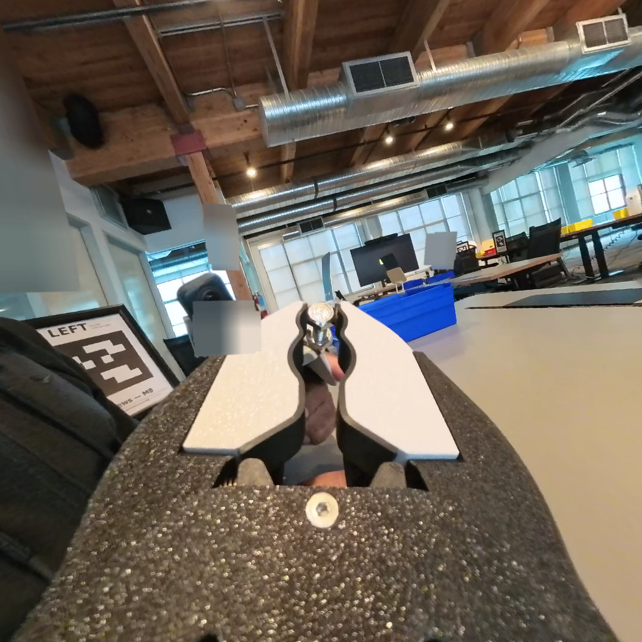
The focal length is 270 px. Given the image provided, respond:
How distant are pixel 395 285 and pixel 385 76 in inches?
95.91

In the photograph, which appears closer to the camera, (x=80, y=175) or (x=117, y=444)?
(x=117, y=444)

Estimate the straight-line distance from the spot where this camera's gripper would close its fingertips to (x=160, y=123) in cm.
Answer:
384.9

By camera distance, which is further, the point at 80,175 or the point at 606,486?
the point at 80,175

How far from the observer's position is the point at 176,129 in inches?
114.50

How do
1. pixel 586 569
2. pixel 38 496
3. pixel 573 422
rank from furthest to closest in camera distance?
pixel 573 422
pixel 38 496
pixel 586 569

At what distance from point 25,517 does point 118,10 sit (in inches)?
102.05

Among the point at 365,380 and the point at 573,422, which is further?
the point at 573,422

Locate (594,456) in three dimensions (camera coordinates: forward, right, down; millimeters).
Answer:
(186, 189, 94)

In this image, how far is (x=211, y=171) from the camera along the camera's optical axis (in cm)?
387.3

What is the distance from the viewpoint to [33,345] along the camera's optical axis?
29.9 cm

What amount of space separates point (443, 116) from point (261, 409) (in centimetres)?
597.6

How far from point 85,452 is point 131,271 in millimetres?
4199

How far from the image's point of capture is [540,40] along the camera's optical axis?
11.797 ft

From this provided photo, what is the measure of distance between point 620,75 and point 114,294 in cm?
829.1

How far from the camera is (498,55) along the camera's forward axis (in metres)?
2.85

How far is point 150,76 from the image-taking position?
257.5 centimetres

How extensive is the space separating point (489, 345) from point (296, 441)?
1.557ft

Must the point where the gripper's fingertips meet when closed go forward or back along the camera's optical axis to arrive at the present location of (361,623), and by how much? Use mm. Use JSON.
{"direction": "back", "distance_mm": 106}

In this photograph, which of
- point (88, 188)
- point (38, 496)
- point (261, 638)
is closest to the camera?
point (261, 638)

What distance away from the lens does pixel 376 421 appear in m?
0.07

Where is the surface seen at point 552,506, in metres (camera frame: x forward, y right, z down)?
(0.162, 0.139, 0.111)

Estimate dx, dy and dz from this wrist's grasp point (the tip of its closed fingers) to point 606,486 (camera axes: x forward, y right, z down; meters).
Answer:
(0.020, 0.173, 0.111)

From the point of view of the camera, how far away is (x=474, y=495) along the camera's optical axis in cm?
5.4

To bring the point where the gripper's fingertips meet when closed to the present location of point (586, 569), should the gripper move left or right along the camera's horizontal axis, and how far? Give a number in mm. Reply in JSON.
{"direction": "right", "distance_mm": 127}

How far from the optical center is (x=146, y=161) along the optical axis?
2874 millimetres

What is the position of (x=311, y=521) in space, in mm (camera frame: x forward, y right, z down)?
(49, -2, 37)
